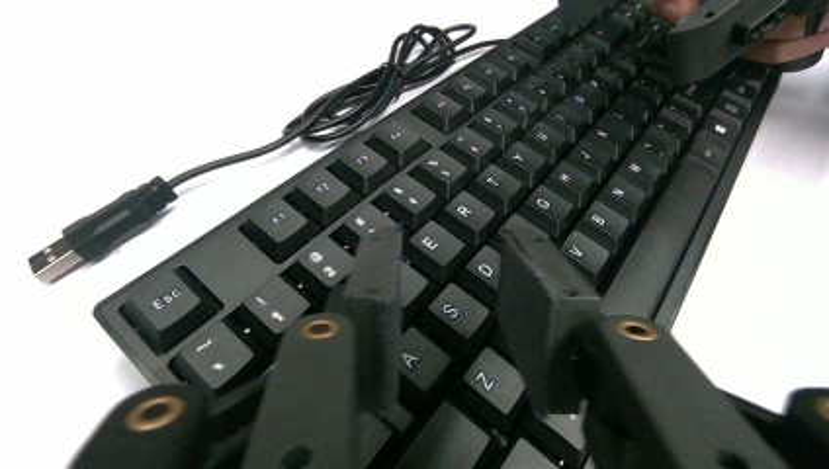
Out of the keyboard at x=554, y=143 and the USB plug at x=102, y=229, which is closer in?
the USB plug

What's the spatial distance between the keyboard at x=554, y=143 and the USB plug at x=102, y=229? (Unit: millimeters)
164 mm

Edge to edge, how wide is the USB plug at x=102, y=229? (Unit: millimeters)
13 mm

